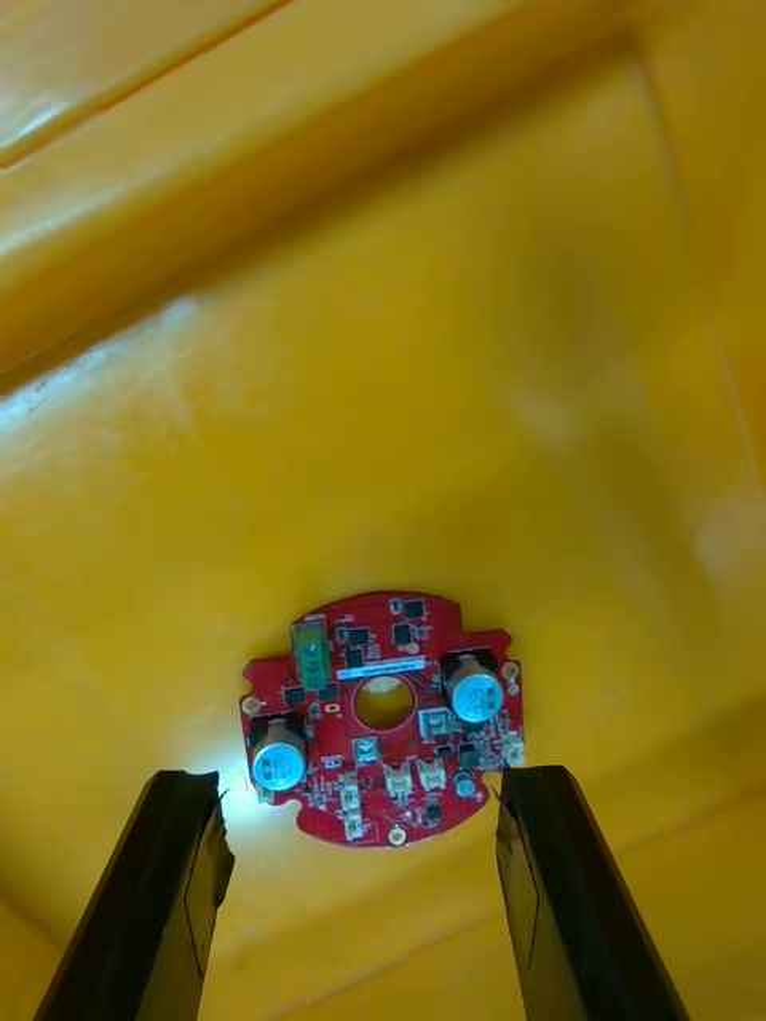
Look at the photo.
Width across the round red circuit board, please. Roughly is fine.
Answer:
0.09 m
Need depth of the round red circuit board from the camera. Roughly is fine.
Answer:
0.21 m
